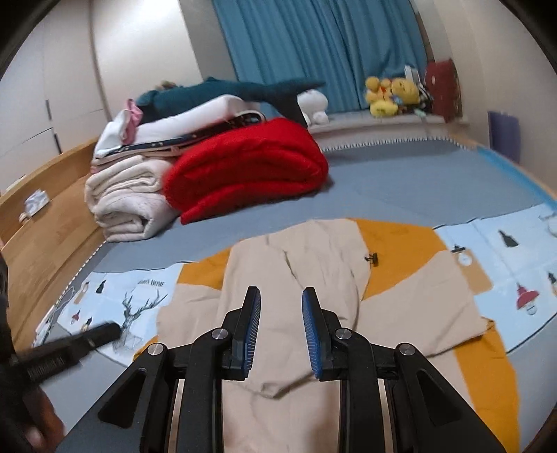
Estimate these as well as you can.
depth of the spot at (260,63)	132.4 cm
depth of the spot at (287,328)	27.9 cm
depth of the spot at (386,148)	90.8 cm
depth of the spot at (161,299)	45.9 cm
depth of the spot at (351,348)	6.8 cm
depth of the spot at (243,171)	63.8 cm
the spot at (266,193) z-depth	68.3 cm
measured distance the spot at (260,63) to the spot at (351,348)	192.5 cm
